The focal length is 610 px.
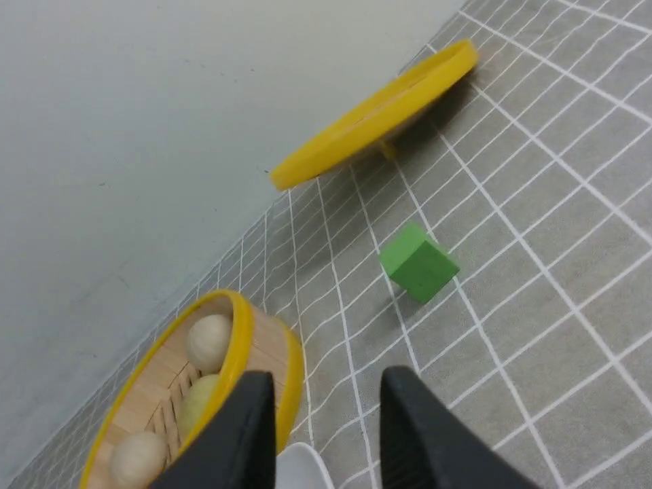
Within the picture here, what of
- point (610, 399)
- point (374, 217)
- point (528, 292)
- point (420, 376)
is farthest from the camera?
point (374, 217)

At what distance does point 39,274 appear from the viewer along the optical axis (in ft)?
2.774

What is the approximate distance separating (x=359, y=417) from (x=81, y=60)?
54.2 cm

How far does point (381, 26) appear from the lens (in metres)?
0.708

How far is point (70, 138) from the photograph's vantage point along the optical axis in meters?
0.751

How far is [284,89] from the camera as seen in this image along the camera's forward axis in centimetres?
73.7

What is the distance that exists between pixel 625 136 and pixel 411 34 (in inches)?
15.89

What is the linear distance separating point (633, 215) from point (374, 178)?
0.305m

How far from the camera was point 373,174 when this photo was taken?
2.005 feet

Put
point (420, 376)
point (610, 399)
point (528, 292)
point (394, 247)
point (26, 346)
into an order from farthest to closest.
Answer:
point (26, 346) > point (394, 247) > point (420, 376) > point (528, 292) > point (610, 399)

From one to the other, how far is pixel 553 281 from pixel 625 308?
4.9cm

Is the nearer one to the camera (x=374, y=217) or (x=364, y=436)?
(x=364, y=436)

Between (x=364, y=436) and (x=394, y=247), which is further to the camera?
(x=394, y=247)

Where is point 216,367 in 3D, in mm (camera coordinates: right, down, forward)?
(-95, 107, 528)

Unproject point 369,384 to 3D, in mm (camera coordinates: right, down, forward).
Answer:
(28, 92, 404)

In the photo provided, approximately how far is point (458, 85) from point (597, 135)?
0.218m

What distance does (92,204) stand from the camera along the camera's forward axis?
79.7 cm

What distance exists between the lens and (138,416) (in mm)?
593

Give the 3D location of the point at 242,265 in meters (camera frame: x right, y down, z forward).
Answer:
(-0.104, 0.026, 0.759)

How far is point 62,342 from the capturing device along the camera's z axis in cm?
90.7

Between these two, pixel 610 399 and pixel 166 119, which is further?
pixel 166 119

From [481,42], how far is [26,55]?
1.641 ft

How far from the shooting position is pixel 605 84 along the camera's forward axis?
0.406 m
